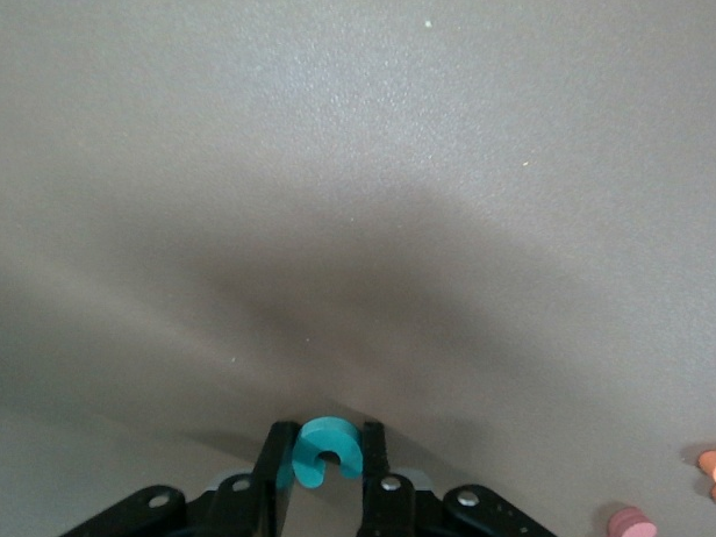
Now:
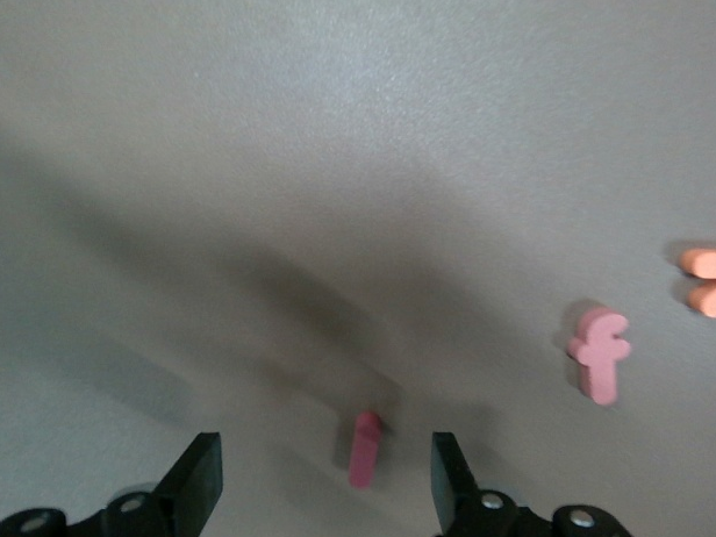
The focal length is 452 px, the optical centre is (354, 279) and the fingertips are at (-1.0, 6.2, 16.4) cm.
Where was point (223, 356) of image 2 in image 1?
out of view
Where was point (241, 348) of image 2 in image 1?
out of view
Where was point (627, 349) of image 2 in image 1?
out of view
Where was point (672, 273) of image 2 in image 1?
[694, 473]
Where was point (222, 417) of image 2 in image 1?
out of view
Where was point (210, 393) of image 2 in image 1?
out of view
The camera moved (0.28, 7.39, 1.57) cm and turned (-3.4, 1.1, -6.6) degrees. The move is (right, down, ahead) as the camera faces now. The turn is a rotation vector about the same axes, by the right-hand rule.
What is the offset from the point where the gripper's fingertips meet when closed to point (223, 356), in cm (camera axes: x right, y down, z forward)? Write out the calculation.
Match in image 1: out of view, so can't triangulate
Depth ≈ 16.1 cm
Right of the camera = (x − centre x) × depth ÷ focal length = (223 − 354) × 16.1 ÷ 452 = -4.7 cm
Down from the camera = (y − centre y) × depth ÷ focal length = (356 − 279) × 16.1 ÷ 452 = 2.7 cm
From the fingertips = (right, down, depth) − fingertips = (-4.7, 2.7, 16.1) − (-1.0, 6.2, 16.4) = (-3.7, -3.5, -0.3) cm
Between the fingers? no
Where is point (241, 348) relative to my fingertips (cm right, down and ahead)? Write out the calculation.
Match in image 1: out of view, so can't triangulate
Depth ≈ 15.9 cm
Right of the camera = (x − centre x) × depth ÷ focal length = (241 − 354) × 15.9 ÷ 452 = -4.0 cm
Down from the camera = (y − centre y) × depth ÷ focal length = (348 − 279) × 15.9 ÷ 452 = 2.4 cm
From the fingertips = (right, down, depth) − fingertips = (-4.0, 2.4, 15.9) − (-1.0, 6.2, 16.4) = (-3.0, -3.8, -0.5) cm
Between the fingers? no
